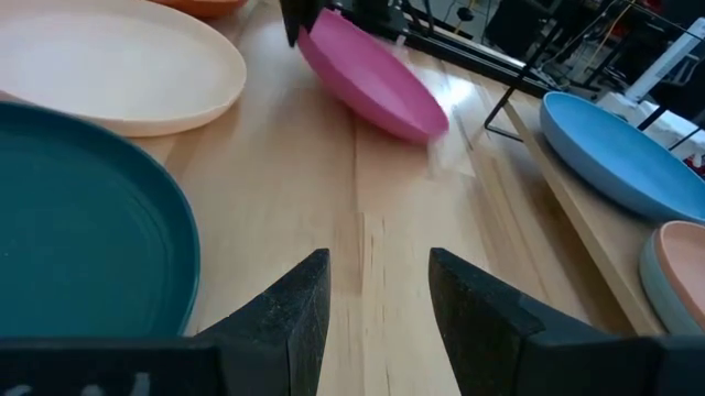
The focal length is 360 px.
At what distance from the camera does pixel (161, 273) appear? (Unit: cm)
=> Approx. 17 centimeters
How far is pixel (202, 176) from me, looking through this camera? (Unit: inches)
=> Approx. 9 inches
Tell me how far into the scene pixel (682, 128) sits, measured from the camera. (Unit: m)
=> Approx. 2.09 meters
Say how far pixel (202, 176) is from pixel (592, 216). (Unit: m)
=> Approx. 0.32 meters
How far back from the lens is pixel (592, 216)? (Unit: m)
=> Approx. 0.30 meters
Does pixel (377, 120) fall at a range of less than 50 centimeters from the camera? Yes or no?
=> Yes
